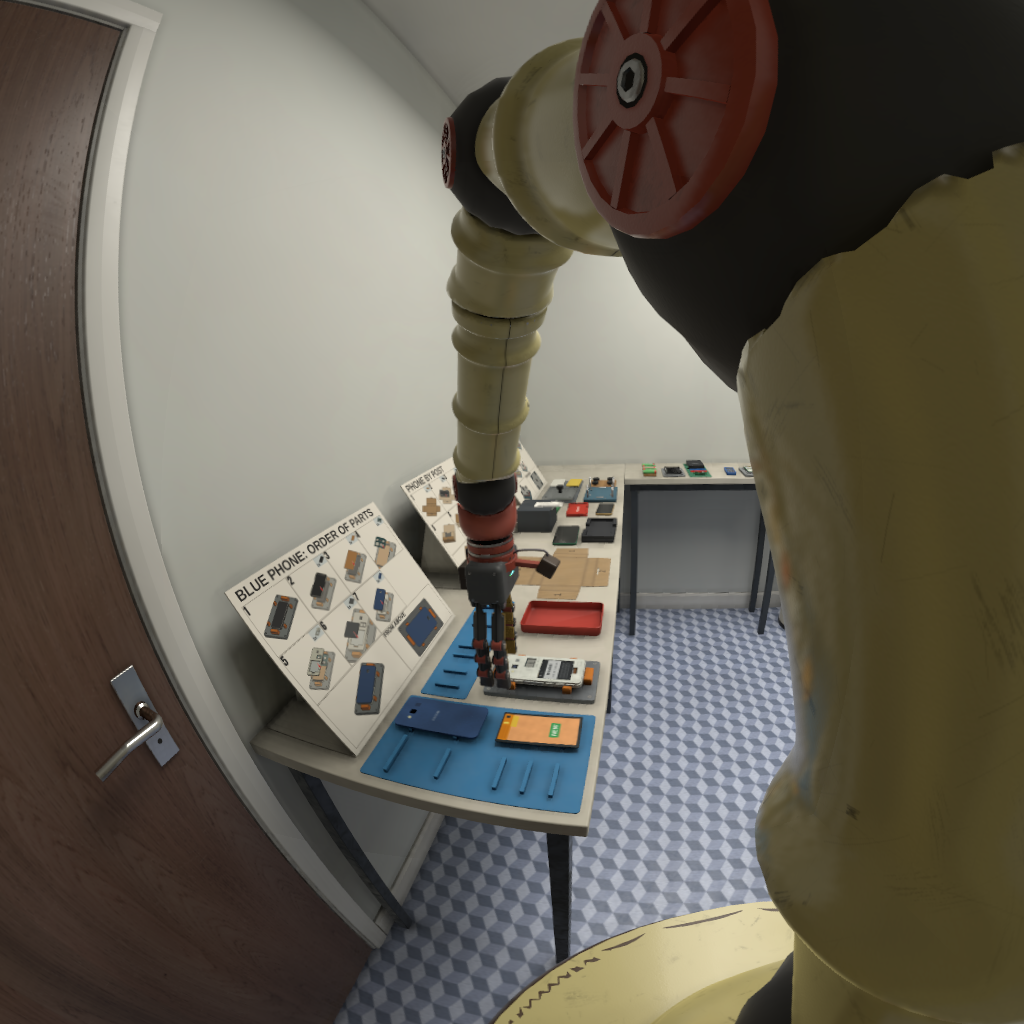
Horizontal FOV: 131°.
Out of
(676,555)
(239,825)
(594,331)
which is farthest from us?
(676,555)

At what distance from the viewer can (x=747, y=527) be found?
2180 millimetres

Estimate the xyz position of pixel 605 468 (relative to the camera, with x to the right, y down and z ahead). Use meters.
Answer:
(0.464, -0.216, 2.177)

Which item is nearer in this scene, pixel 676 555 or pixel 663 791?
pixel 663 791

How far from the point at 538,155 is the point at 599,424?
218.7cm

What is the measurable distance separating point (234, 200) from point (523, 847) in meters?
1.75

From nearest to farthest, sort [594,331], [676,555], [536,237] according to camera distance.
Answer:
[536,237] → [594,331] → [676,555]

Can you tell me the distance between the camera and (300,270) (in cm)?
70.3

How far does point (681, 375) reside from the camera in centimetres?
203.6

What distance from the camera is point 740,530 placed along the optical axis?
2196mm

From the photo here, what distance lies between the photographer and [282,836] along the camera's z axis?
58.7 centimetres

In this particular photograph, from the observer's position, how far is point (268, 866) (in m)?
0.55

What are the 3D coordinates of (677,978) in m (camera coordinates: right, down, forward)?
(0.107, 0.301, 0.159)

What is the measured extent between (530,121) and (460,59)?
1.77m

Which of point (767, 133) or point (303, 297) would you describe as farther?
point (303, 297)

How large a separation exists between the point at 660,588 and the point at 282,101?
260.5 centimetres

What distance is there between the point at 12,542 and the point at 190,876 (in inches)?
21.19

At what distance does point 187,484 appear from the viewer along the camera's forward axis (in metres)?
0.51

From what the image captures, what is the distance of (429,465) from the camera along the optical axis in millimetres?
1293

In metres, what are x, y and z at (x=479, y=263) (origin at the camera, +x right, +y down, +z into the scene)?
(-0.021, -0.164, 0.263)

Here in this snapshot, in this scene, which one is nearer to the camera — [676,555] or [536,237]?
[536,237]

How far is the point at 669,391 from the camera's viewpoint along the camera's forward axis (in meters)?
2.08

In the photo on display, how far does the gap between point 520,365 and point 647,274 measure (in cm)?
32.8
